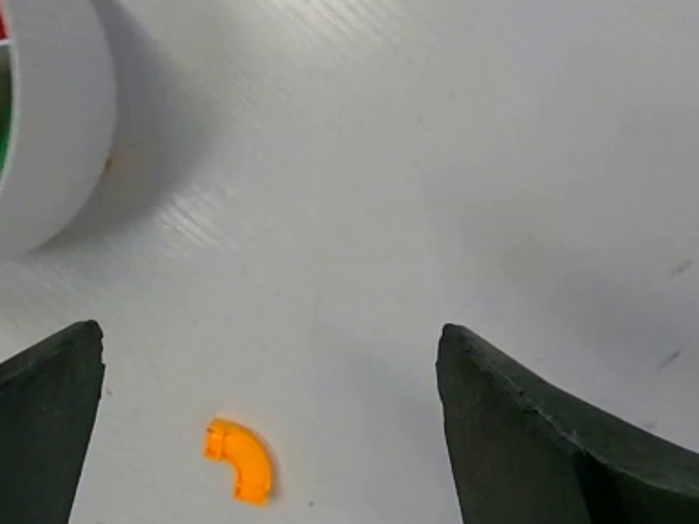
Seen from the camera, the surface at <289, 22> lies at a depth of 11.2 inches.
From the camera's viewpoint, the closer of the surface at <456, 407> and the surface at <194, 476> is the surface at <456, 407>.
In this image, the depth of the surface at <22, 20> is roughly 8.2 inches.
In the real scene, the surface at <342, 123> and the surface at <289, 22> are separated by 1.8 inches, point to point.
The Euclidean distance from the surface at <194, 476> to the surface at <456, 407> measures 9.0 inches.
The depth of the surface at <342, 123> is 11.4 inches.
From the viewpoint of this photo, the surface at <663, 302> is 11.3 inches away.
